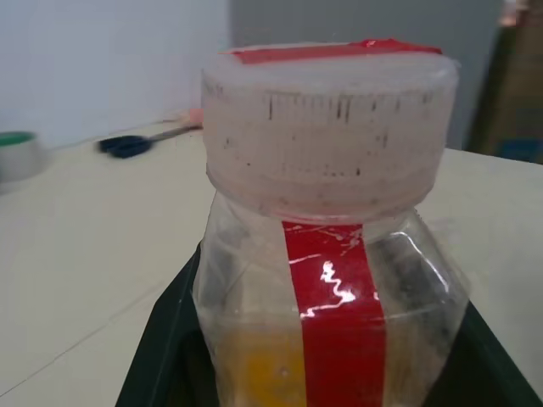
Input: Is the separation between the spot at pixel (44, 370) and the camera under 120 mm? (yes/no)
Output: No.
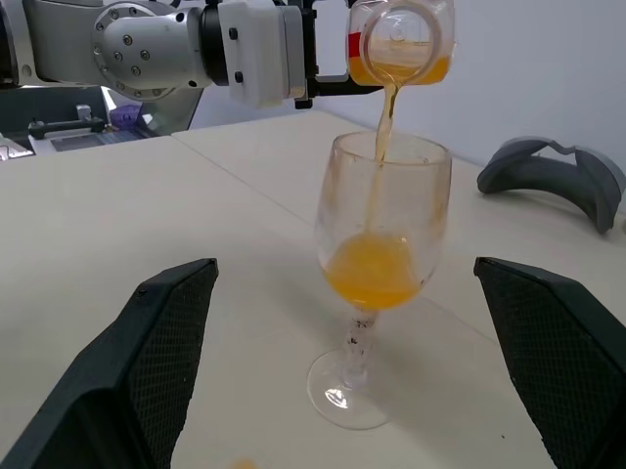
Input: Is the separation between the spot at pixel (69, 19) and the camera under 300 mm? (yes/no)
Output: Yes.
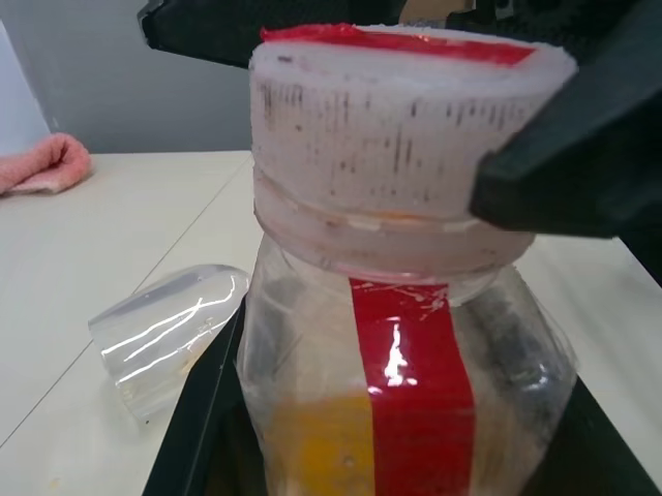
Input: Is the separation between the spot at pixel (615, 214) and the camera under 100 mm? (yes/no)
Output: Yes.
